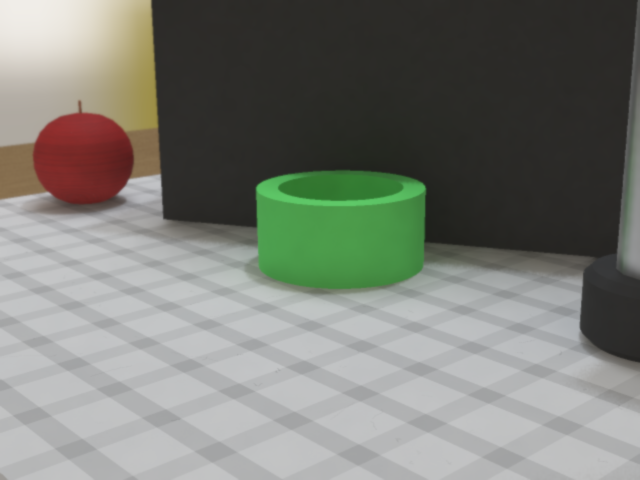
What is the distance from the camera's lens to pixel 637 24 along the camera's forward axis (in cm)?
39.7

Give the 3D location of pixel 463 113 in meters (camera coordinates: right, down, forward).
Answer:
(0.089, -0.079, 0.567)

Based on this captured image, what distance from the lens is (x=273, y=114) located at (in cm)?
61.2

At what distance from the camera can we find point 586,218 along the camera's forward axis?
1.827 feet

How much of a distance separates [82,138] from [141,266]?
0.171m

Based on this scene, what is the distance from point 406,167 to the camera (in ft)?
1.931

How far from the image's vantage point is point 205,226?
652 millimetres

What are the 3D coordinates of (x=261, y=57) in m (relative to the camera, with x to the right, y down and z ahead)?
(-0.039, -0.121, 0.605)

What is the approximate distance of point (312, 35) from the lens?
0.588m

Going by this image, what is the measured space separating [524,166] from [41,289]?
297 mm

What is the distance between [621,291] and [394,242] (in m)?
0.146

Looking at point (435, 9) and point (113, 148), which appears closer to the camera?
point (435, 9)

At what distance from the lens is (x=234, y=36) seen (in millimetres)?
608

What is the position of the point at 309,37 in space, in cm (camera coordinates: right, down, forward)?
(-0.7, -13.1, 58.9)

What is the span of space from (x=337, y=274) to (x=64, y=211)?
28.3 centimetres

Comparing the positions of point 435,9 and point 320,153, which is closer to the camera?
point 435,9

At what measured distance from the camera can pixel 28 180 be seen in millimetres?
4153

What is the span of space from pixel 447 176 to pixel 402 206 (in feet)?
0.258

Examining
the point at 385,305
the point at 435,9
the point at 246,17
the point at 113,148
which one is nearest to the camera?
the point at 385,305

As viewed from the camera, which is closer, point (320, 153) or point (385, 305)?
point (385, 305)

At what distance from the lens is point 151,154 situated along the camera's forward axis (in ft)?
15.710

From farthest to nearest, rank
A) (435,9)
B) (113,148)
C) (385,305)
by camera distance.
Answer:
1. (113,148)
2. (435,9)
3. (385,305)
